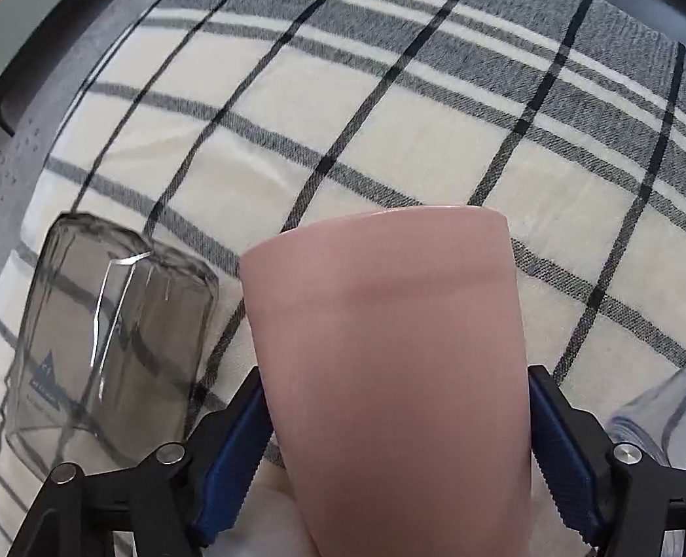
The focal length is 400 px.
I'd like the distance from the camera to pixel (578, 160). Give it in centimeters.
13.7 cm.
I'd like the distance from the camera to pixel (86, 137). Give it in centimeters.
18.8 cm.
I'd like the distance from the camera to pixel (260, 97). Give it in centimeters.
16.8 cm.
